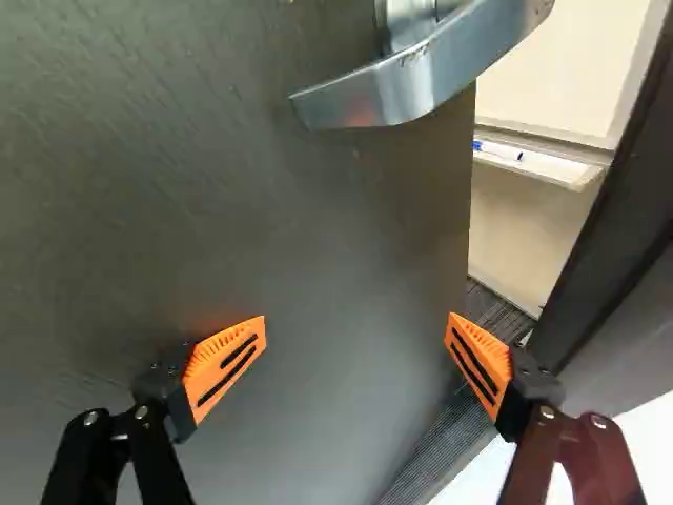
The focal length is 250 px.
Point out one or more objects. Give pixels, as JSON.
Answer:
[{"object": "curved handle", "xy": [421, 79]}, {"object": "ledge", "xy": [542, 162]}]

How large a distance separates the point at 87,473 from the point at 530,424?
0.526ft

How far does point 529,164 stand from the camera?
0.56 metres

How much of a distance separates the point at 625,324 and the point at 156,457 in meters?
0.38

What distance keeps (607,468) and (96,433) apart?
0.603 ft

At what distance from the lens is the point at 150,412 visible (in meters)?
0.10

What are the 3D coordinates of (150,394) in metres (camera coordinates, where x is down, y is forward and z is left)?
(0.054, 0.102, 0.080)

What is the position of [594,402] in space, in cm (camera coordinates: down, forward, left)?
(20.9, 36.4, -37.3)

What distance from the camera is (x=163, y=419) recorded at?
101 mm

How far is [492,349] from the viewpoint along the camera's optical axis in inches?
5.34

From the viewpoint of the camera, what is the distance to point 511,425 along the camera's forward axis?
0.11m

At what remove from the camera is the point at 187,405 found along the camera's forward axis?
11.3 cm

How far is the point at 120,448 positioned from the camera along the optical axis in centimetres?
9.9

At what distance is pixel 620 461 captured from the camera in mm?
83
